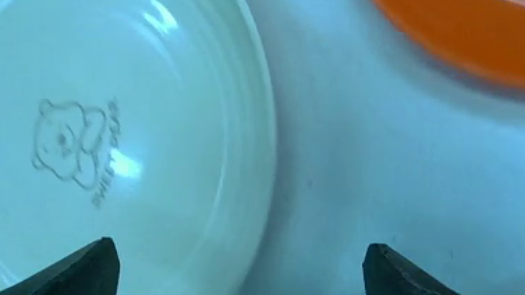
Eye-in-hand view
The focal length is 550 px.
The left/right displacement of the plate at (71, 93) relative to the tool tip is 7 centimetres left.
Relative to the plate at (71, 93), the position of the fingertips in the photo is lower.
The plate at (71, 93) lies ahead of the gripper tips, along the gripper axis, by 10 centimetres.
